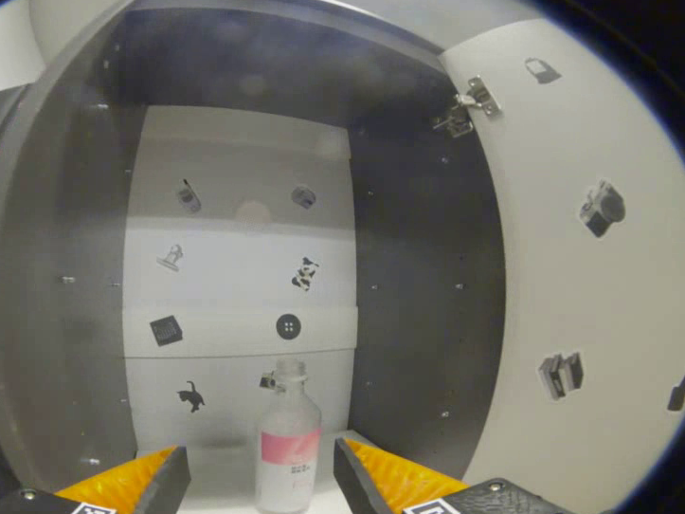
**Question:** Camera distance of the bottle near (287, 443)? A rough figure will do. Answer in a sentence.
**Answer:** The bottle near (287, 443) sits about 22 centimetres away.

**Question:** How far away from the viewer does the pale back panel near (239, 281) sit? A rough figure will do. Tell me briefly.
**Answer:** Approximately 42 centimetres.

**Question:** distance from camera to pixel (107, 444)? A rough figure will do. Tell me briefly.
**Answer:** Around 17 centimetres.

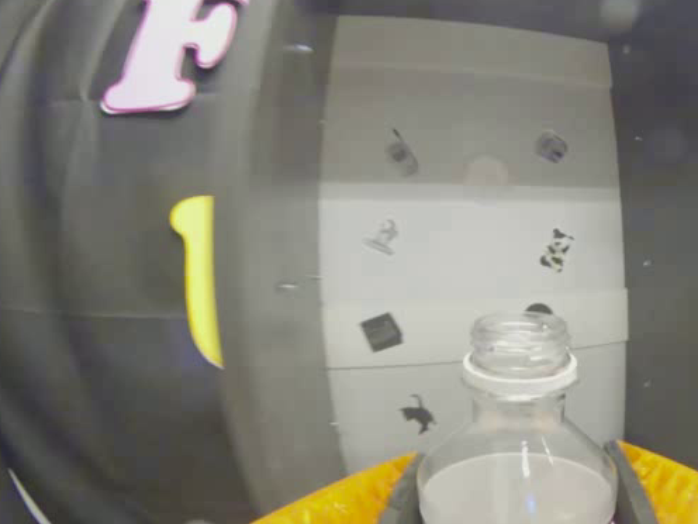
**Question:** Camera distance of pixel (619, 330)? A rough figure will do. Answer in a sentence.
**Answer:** Pixel (619, 330) sits about 49 centimetres away.

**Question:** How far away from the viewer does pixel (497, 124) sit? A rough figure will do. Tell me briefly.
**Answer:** Approximately 50 centimetres.

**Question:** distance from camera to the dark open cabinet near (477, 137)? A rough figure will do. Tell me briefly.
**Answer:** Around 50 centimetres.

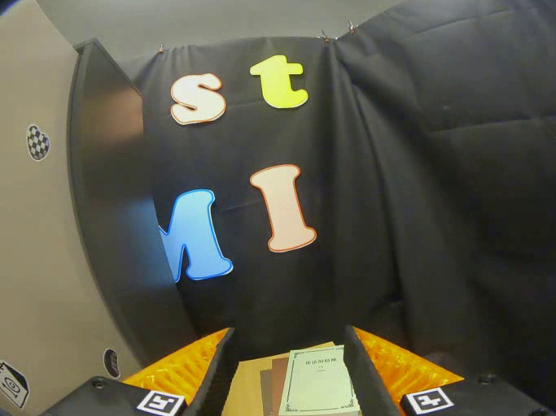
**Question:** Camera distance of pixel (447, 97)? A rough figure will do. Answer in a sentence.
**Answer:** Pixel (447, 97) sits about 52 centimetres away.

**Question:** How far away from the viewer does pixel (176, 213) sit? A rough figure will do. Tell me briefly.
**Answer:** Approximately 74 centimetres.

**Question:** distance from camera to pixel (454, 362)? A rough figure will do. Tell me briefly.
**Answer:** Around 53 centimetres.

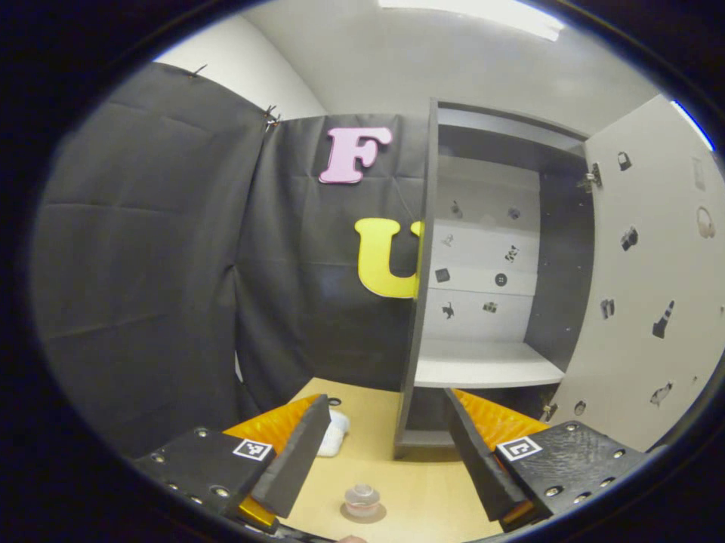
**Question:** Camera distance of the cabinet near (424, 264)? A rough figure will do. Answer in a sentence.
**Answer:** The cabinet near (424, 264) sits about 39 centimetres away.

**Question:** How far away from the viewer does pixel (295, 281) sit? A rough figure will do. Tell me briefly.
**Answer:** Approximately 97 centimetres.

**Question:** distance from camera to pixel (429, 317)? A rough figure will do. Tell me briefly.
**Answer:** Around 70 centimetres.

